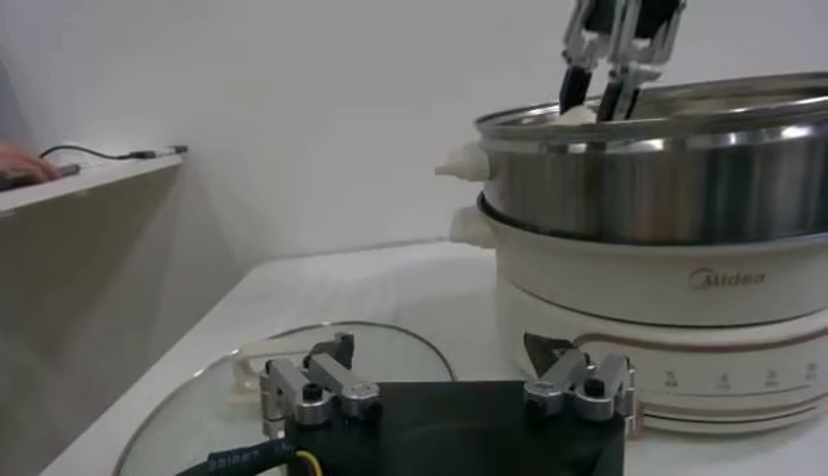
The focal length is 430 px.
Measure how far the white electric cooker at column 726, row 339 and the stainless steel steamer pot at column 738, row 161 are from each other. approximately 10.9 centimetres
